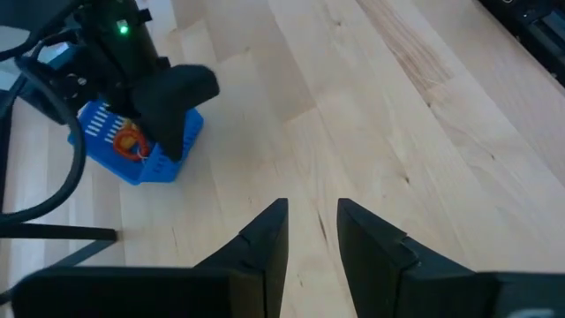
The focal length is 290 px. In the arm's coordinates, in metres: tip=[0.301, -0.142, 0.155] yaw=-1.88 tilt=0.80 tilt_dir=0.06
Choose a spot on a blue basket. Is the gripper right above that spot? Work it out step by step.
Blue basket: pixel (155, 169)
Going straight down, the gripper lands at: (361, 248)
Error right in the picture ~ -0.216 m
Error up in the picture ~ 0.091 m
Picture right, in the arm's axes = (cos(yaw), sin(yaw)) = (cos(-1.88), sin(-1.88)) = (-0.304, -0.953)
Picture up, in the arm's axes = (-sin(yaw), cos(yaw)) = (0.953, -0.304)
Move = error right * picture right + error up * picture up = -0.216 * (-0.304, -0.953) + 0.091 * (0.953, -0.304) = (0.152, 0.178) m
Target = tip + move = (0.301, -0.142) + (0.152, 0.178) = (0.453, 0.036) m
Length of the move = sqrt(0.152**2 + 0.178**2) = 0.234 m
Lined up (within 0.02 m)? 0.234 >= 0.02, so no
